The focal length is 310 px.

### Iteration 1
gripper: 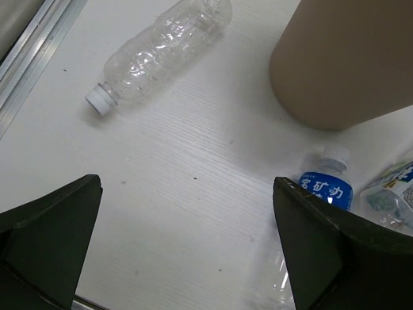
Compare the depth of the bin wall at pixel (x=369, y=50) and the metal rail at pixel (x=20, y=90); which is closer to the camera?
bin wall


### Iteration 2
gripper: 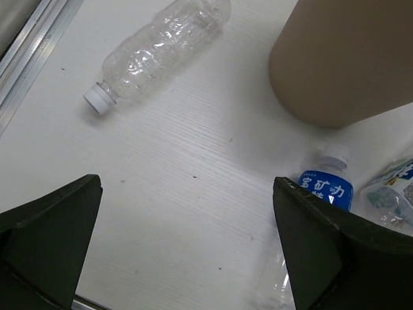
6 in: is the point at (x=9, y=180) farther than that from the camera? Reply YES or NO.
YES

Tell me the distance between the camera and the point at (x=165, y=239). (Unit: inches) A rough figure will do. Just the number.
14

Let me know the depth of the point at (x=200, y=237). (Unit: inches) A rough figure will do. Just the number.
15

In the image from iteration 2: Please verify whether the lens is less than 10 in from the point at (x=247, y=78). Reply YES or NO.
NO


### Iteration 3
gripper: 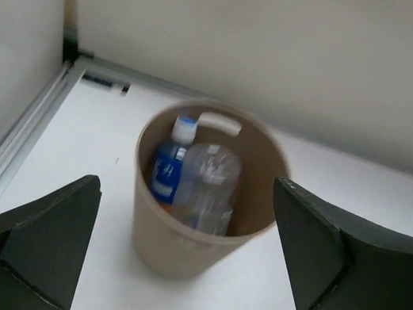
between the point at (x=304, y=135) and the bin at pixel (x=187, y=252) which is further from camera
point at (x=304, y=135)

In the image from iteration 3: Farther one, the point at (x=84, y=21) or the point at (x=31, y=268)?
point at (x=84, y=21)

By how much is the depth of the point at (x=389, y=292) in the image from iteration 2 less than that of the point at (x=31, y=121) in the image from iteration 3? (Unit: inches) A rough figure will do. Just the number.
22

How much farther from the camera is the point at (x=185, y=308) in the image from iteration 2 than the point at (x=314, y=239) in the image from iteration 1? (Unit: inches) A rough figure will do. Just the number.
10

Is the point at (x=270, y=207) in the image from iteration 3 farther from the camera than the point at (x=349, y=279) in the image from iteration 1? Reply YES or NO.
YES

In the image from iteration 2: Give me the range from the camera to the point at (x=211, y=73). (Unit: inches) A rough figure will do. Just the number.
16

